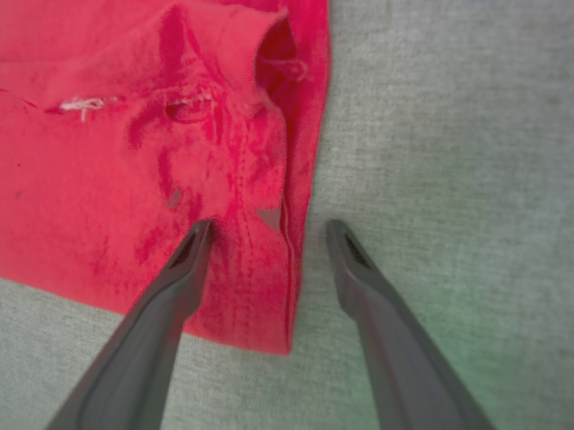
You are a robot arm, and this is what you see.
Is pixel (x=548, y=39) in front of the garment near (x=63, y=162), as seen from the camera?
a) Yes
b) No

a

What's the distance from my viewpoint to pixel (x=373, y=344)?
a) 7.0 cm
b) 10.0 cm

a

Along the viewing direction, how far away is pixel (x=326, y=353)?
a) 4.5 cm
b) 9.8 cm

b

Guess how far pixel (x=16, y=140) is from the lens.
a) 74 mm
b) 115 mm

b

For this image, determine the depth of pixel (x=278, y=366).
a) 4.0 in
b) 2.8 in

a

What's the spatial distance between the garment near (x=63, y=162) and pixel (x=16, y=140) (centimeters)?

2.9 cm

